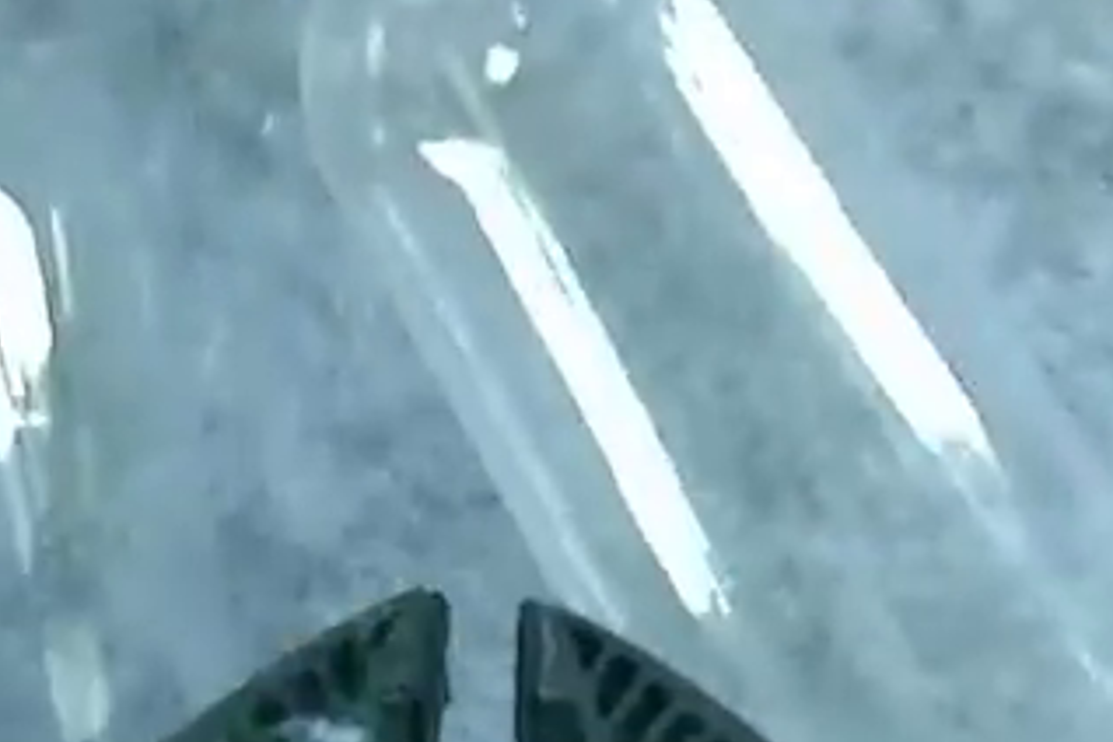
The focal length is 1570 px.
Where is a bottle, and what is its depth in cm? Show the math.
Pixel: (810, 484)
Endpoints: (515, 514), (853, 225)
Apparent span = sqrt((853 - 515)^2 + (514 - 225)^2) = 445 px
Real span: about 4.3 cm
Depth = focal length * real span / apparent span = 1570 * 4.3 / 445 = 15.2 cm
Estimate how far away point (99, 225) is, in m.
0.144
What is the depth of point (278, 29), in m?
0.151
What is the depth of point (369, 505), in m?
0.142
